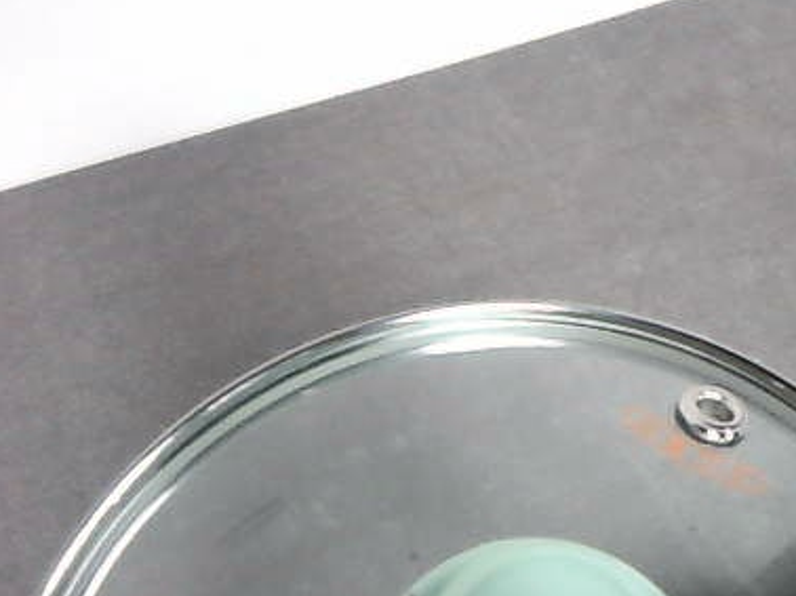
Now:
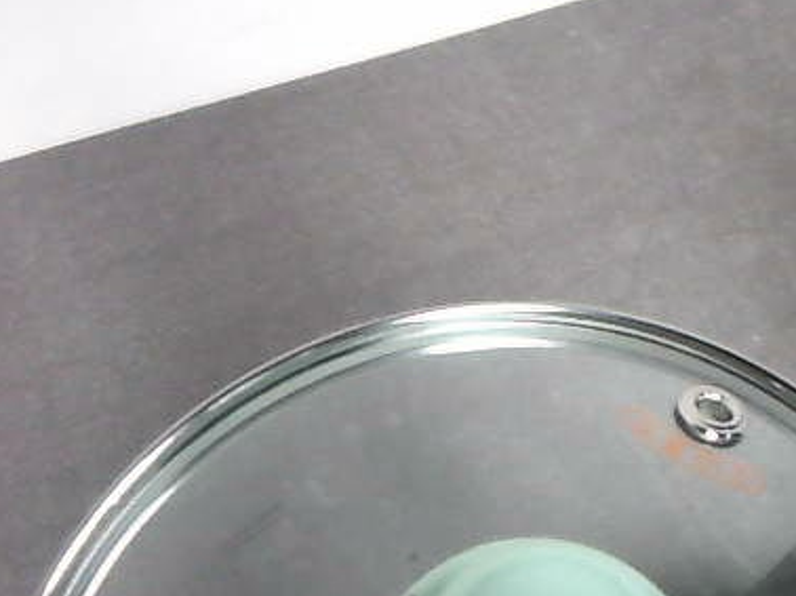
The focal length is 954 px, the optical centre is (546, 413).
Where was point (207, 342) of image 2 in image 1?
[213, 366]
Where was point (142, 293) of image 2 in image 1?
[148, 318]
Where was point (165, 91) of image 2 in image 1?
[172, 119]
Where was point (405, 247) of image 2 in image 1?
[409, 271]
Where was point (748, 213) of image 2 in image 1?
[749, 236]
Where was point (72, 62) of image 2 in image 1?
[81, 91]
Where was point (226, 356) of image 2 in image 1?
[231, 380]
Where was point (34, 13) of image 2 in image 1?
[44, 44]
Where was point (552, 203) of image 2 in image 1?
[555, 226]
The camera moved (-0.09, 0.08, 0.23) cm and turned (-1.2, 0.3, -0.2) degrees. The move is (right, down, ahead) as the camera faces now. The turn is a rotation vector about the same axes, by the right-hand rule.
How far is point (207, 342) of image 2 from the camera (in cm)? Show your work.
Match in image 1: (213, 366)
Lens distortion: small
With the camera's turn undone = (213, 366) rotated by (1.2, -0.3, 0.2) degrees = (207, 345)
Shift in y = 345 − 342 = 3 px, too small to triangulate
Depth by eye ≈ 42.5 cm
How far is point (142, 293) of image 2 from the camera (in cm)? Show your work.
Match in image 1: (148, 318)
Lens distortion: small
With the camera's turn undone = (148, 318) rotated by (1.2, -0.3, 0.2) degrees = (142, 296)
Shift in y = 296 − 293 = 3 px, too small to triangulate
Depth by eye ≈ 43.4 cm
